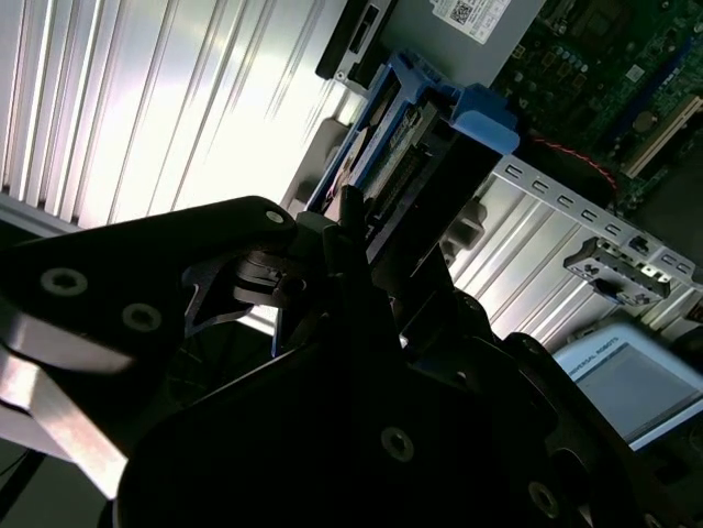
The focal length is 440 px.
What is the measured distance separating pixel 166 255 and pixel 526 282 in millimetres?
522

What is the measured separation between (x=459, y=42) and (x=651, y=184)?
31.0 centimetres

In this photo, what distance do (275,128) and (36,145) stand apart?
26.7 centimetres

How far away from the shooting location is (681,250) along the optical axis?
1.304 ft

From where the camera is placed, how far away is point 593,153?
0.432 metres

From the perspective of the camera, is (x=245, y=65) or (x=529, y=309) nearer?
(x=245, y=65)

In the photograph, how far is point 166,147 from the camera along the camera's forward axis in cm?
46.8

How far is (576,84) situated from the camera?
39.5cm

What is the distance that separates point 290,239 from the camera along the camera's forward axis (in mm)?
109

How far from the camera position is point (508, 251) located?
0.516m

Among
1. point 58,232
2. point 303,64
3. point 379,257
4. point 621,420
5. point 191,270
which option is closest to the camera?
point 191,270

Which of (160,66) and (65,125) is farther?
(65,125)

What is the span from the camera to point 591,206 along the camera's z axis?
0.297 meters

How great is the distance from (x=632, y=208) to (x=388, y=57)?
1.140 feet

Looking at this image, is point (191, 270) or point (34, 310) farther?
point (191, 270)

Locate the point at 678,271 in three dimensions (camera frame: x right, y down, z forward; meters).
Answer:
(0.245, 0.007, 0.321)

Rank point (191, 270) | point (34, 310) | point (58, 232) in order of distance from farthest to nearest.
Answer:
point (58, 232) > point (191, 270) > point (34, 310)

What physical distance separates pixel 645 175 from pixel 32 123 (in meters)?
0.643

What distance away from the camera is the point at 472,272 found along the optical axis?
0.533 meters

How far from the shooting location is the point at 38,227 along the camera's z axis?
522 millimetres

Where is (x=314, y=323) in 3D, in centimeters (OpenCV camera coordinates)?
(-0.8, 1.4, 10.1)

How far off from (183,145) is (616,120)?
0.439m

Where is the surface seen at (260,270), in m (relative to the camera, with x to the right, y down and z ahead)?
(-0.022, 0.002, 0.108)
